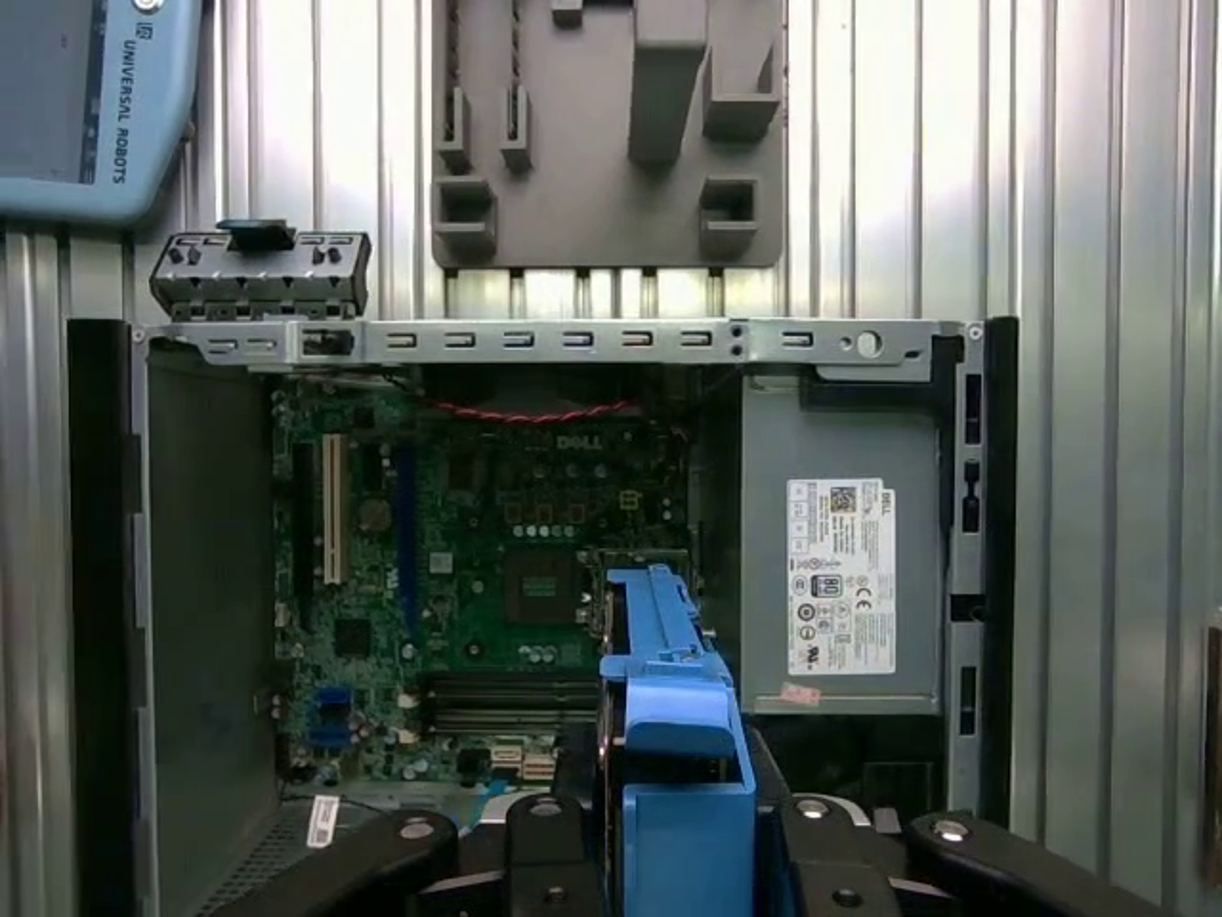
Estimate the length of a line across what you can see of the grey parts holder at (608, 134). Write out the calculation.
Actual size ≈ 20.1 cm
Opposite edges: (435, 135), (780, 132)
Apparent size = √((780 - 435)² + (135 - 132)²) = 345 px
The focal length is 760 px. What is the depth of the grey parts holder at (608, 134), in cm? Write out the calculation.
Distance = focal length · actual size / apparent size = 760 · 20.1 / 345 = 44.3 cm
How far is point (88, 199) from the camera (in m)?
0.420
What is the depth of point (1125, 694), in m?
0.456
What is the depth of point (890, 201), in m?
0.451
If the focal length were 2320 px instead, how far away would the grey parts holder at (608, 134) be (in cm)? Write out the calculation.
Distance = focal length · actual size / apparent size = 2320 · 20.1 / 345 = 135.2 cm
